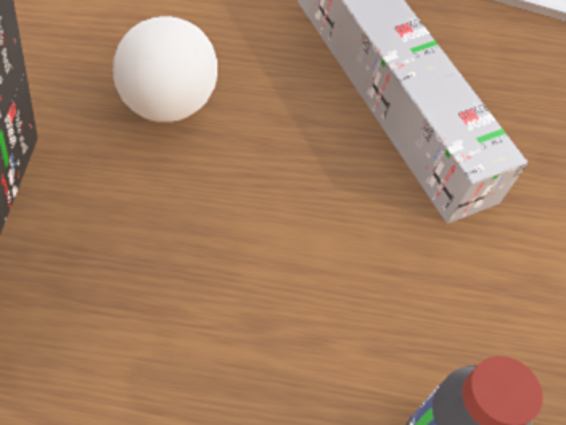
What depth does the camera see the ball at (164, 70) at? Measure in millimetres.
From where the picture was taken, the ball at (164, 70) is about 502 millimetres away.
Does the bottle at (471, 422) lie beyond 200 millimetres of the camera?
Yes.
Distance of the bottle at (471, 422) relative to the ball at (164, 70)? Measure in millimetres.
The actual distance between the ball at (164, 70) and the bottle at (471, 422) is close to 251 millimetres.
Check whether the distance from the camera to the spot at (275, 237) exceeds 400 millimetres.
Yes.
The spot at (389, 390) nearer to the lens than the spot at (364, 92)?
Yes.
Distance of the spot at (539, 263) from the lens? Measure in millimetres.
The distance between the lens and the spot at (539, 263) is 542 millimetres.
